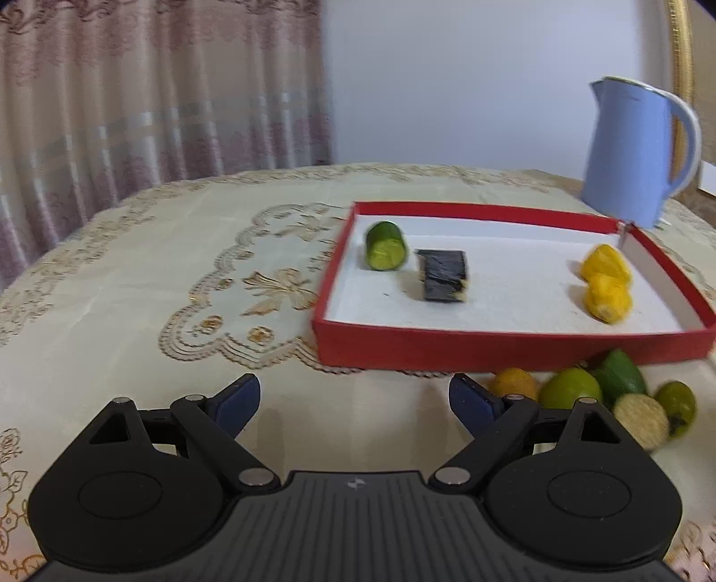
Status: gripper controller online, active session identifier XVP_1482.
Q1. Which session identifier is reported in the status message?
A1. XVP_1482

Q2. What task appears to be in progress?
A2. Apparently sorting or moving small items.

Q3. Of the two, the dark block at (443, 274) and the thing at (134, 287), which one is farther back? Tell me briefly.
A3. The thing at (134, 287), by depth.

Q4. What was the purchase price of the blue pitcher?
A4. The photo cannot show its price.

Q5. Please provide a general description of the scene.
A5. A gripper with two dark fingers is positioned over a table covered with a cream, gold-patterned cloth. A red-rimmed tray with a white interior holds a few small items, and several green, yellow and orange produce-like items lie in front of it. A blue pitcher stands behind the tray at the right, and a patterned curtain hangs in the background at the left.

